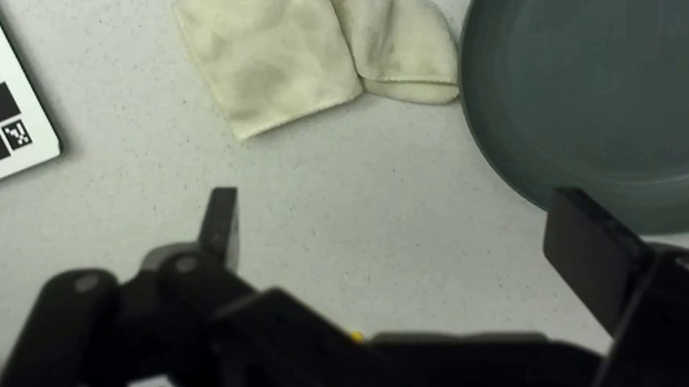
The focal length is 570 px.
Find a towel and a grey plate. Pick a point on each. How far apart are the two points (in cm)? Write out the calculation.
Towel: at (305, 31), depth ~ 40.6 cm
Grey plate: at (617, 56), depth ~ 39.7 cm
Gap across the image ~ 21.7 cm
Depth gap = 40.6 - 39.7 = 0.9 cm
Total distance = sqrt(gap across the image**2 + depth gap**2) = sqrt(21.7**2 + 0.9**2) = 21.7 cm
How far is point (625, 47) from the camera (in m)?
0.394
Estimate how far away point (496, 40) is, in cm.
40.3
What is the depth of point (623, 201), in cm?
42.5
